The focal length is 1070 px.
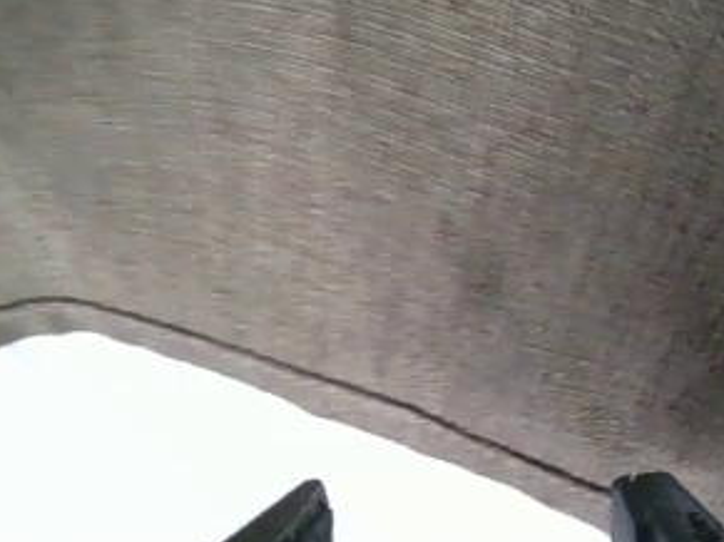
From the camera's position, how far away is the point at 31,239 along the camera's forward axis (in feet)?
0.556

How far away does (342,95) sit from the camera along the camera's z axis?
0.419ft

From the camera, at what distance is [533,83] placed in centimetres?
11.7

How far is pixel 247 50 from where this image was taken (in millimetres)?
129

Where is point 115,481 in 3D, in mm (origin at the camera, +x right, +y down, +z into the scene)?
(-49, 43, 228)

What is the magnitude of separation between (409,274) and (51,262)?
60 millimetres

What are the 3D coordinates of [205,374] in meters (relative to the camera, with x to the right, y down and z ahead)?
(-0.026, 0.018, 0.187)

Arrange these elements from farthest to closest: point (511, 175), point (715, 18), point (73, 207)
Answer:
point (73, 207) → point (511, 175) → point (715, 18)

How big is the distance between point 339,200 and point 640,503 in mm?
54

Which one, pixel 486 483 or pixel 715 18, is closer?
pixel 715 18

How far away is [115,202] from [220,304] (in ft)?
0.070

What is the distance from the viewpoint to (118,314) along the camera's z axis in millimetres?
178

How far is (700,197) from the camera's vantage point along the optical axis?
0.393 ft

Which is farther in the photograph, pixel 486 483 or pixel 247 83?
pixel 486 483

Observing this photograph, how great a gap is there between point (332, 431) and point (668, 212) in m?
0.081

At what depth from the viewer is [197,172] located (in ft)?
0.481

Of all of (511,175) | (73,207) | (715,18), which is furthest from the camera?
(73,207)

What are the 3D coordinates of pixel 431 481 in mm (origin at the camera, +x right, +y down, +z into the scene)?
(12, 36, 182)

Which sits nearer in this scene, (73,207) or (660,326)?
(660,326)

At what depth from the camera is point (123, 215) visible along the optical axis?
159mm

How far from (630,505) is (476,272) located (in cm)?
3.6

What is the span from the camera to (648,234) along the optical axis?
0.415 feet
